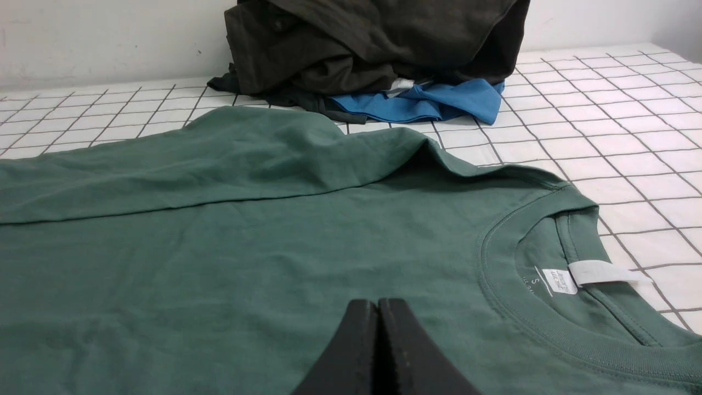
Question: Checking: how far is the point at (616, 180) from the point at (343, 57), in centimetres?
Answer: distance from the point at (616, 180) to the point at (343, 57) is roughly 32.8 centimetres

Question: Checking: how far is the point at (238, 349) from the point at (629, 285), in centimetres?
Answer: distance from the point at (238, 349) to the point at (629, 285) is roughly 26.0 centimetres

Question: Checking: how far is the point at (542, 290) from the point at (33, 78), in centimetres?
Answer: distance from the point at (542, 290) to the point at (33, 78) is roughly 76.5 centimetres

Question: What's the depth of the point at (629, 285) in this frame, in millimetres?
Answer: The camera sees the point at (629, 285) at a depth of 337 millimetres.

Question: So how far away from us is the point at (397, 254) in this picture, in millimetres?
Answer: The distance from the camera to the point at (397, 254) is 376 millimetres.

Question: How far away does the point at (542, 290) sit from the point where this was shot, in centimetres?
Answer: Measured from the camera, the point at (542, 290) is 33.8 centimetres away.

